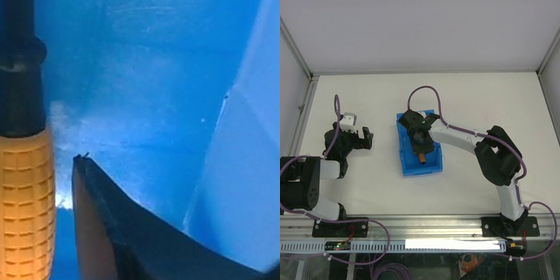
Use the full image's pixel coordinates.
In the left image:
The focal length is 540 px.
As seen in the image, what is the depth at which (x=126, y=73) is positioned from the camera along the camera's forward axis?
16.3 cm

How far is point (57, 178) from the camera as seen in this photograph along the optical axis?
18.1 centimetres

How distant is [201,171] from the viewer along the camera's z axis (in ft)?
0.614

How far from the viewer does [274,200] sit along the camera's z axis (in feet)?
0.490

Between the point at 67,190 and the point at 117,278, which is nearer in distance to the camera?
the point at 117,278

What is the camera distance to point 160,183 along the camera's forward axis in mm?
188

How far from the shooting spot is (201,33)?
0.525 ft

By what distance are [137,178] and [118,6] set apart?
0.061 meters

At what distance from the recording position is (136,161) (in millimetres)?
181

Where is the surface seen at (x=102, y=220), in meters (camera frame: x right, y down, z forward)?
(-0.007, 0.014, 0.099)

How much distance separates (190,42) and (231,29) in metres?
0.012

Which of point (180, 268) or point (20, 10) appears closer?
point (180, 268)

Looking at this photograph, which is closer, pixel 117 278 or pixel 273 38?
pixel 117 278

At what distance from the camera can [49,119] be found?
6.60 inches

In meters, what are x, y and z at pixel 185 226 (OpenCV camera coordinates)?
(0.015, 0.030, 0.200)

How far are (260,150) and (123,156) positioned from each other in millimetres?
44

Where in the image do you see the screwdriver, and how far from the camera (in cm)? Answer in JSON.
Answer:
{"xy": [17, 220], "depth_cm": 15.5}
